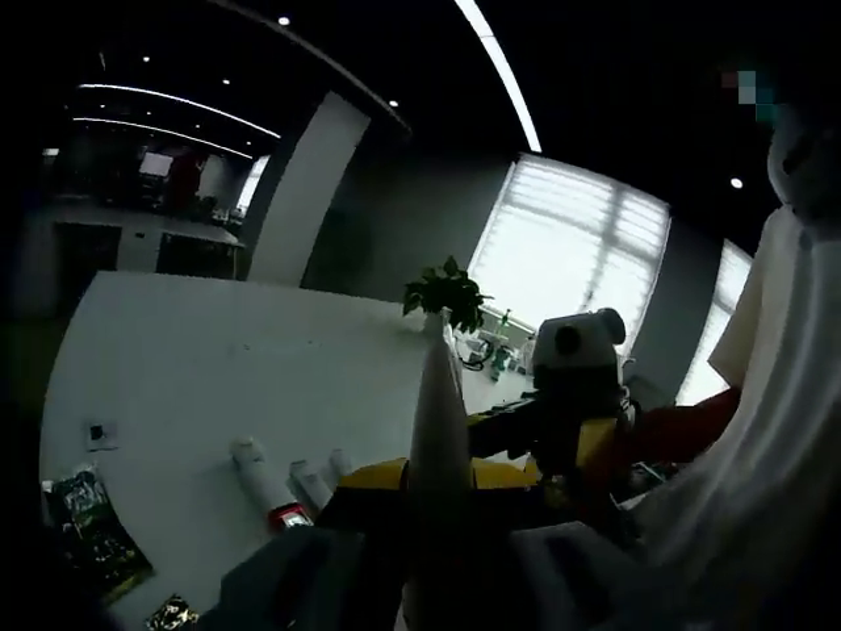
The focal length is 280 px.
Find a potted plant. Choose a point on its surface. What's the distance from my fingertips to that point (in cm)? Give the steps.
Where the fingertips would meet: at (428, 439), depth ≈ 12.4 cm
Potted plant: at (444, 288), depth ≈ 118.9 cm
Ahead = object depth - fingertip depth = 118.9 - 12.4 = 106.5 cm
Right of the fingertips ≈ 4.9 cm
Down from the fingertips ≈ -24.1 cm
Total distance = √(ahead² + right² + down²) = √(106.5² + 4.9² + (-24.1)²) = 109.3 cm
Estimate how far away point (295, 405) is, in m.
0.432
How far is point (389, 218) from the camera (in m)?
3.037
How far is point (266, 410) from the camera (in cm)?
38.1
